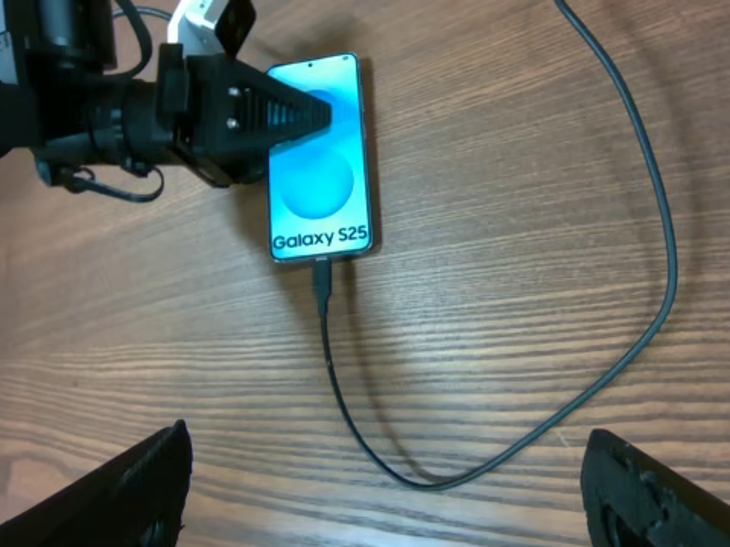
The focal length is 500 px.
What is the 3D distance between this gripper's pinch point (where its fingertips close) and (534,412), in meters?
0.176

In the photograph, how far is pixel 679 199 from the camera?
223mm

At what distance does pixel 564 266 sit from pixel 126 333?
40.1 centimetres

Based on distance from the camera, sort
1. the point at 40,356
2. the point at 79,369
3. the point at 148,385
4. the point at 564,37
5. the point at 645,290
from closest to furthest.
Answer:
the point at 645,290 → the point at 564,37 → the point at 148,385 → the point at 79,369 → the point at 40,356

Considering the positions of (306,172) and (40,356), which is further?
(40,356)

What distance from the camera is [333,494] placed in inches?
12.18

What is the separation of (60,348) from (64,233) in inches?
5.31

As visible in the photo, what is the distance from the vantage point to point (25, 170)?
0.681m

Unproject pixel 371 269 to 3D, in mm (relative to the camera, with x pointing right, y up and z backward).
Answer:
(5, 2, -319)

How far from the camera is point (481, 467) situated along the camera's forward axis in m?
0.257

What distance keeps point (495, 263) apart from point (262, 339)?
0.603ft

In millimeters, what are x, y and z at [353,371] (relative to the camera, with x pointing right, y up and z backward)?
(-7, -63, -315)

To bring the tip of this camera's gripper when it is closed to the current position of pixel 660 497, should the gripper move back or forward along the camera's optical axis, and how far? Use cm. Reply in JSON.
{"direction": "back", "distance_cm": 2.8}

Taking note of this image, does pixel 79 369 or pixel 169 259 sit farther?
pixel 79 369

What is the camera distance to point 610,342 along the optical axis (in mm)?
231

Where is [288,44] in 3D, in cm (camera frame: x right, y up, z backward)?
(-6.2, 18.7, -40.4)

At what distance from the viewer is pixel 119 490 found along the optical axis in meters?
0.072

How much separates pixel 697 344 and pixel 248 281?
0.295 meters

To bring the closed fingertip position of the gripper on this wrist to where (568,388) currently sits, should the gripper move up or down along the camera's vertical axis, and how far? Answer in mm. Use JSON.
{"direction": "down", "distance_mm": 22}

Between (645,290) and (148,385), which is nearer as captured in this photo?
(645,290)

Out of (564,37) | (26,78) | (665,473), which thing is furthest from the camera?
(26,78)

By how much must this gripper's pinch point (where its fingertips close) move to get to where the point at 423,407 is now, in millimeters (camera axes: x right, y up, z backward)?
(30, -43, -188)

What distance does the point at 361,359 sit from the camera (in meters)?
0.313

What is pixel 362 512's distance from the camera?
11.65 inches

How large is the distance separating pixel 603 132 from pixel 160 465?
0.820ft

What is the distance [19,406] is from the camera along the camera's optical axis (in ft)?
1.906

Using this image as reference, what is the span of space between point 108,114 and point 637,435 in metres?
0.354
